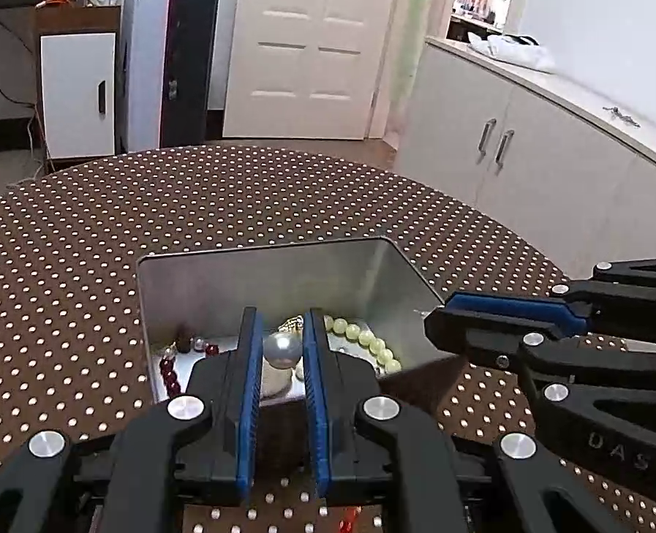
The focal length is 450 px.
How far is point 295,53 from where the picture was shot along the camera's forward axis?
2.064 metres

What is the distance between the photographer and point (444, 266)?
1.240ft

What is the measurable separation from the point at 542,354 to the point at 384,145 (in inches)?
101.10

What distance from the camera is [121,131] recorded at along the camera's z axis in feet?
5.317

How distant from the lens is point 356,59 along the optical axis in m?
2.219

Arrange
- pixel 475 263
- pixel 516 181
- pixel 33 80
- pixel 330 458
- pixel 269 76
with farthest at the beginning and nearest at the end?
1. pixel 269 76
2. pixel 33 80
3. pixel 516 181
4. pixel 475 263
5. pixel 330 458

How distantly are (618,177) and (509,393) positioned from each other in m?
0.782

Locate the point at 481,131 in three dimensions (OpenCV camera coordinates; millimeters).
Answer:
(429, -358, 1144)

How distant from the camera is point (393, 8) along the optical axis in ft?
6.925

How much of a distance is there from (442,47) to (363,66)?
115.0cm

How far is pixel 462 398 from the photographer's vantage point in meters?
0.265

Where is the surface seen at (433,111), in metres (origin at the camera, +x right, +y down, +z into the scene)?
(0.332, -0.466, 1.297)

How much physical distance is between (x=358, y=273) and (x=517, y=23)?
64.88 inches

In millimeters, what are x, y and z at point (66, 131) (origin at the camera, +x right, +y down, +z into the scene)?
(-927, -464, 1345)

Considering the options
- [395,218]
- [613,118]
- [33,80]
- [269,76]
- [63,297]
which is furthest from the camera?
[269,76]

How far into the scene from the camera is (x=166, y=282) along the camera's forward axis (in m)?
0.220

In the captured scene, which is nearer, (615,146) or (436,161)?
(615,146)

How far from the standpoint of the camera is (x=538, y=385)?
0.120 meters

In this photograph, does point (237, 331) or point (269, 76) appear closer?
point (237, 331)

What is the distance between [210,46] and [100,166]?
4.562ft

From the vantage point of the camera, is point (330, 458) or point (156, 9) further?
point (156, 9)

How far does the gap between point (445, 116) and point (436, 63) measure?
0.557ft

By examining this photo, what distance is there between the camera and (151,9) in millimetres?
1334
